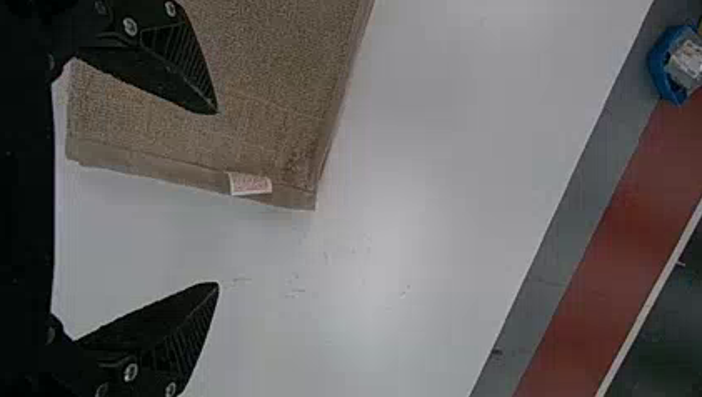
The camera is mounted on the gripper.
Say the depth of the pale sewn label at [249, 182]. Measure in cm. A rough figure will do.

25 centimeters

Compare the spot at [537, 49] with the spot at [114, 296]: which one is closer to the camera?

the spot at [114, 296]

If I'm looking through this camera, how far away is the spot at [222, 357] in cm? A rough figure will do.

30 centimeters

